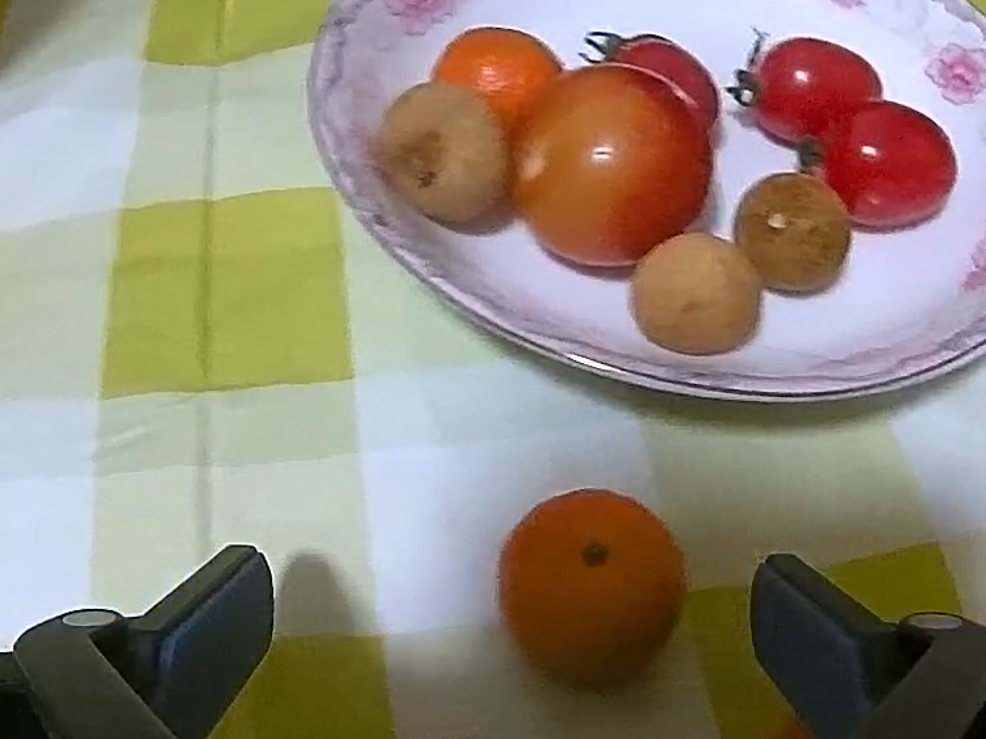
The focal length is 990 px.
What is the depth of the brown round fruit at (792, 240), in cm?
21.4
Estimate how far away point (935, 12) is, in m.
0.252
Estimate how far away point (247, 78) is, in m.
0.258
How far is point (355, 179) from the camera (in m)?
0.195
